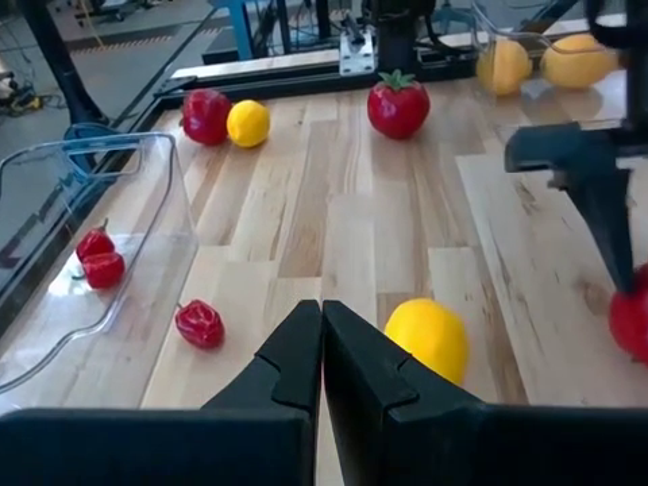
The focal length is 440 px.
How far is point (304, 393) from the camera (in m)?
0.062
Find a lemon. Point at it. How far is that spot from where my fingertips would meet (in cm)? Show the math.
Where the fingertips would meet: at (324, 323), depth ≈ 11.0 cm
Lemon: at (427, 336), depth ≈ 24.8 cm
Forward = object depth − fingertip depth = 24.8 − 11.0 = 13.8 cm
Right of the fingertips ≈ 7.2 cm
Down from the fingertips ≈ 3.2 cm
Straight-line distance = √(forward² + right² + down²) = √(13.8² + 7.2² + 3.2²) = 15.9 cm
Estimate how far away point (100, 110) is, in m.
2.962
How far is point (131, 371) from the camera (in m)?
0.318
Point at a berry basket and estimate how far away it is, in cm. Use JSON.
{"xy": [51, 257], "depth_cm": 43.7}
